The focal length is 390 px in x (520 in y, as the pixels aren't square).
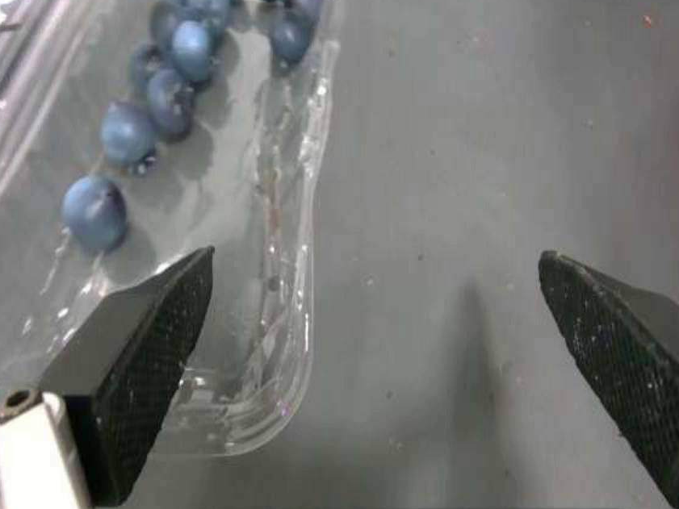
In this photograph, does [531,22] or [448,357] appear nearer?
[448,357]

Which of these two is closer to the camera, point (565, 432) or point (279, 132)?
point (565, 432)

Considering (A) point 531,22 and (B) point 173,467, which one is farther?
(A) point 531,22

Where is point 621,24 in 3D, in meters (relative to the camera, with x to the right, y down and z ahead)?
(0.175, -0.107, 0.236)

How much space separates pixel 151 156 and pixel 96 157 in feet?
0.08

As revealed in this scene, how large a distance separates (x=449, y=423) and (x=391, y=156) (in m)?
0.09

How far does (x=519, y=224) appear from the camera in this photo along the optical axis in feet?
0.54

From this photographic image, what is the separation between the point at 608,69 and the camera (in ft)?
0.71

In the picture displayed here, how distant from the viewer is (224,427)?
0.405 feet

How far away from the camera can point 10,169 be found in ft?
0.52

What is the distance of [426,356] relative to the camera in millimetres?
138

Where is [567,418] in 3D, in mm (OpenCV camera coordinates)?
(78, 42, 132)

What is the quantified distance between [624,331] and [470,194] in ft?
0.30

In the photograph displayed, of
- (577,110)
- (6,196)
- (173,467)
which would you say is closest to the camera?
(173,467)

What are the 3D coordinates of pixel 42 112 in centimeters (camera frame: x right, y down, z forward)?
(-13.2, -4.7, 17.2)

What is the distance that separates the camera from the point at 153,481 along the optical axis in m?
0.12

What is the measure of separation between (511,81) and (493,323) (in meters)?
0.11

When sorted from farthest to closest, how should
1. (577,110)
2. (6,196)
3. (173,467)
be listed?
(577,110), (6,196), (173,467)

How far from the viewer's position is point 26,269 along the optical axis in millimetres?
140

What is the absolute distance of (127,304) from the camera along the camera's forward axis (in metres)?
0.09

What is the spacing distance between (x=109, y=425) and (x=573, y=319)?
0.11 meters

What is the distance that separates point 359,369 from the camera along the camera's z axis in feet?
0.44

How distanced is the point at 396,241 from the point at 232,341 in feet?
0.23
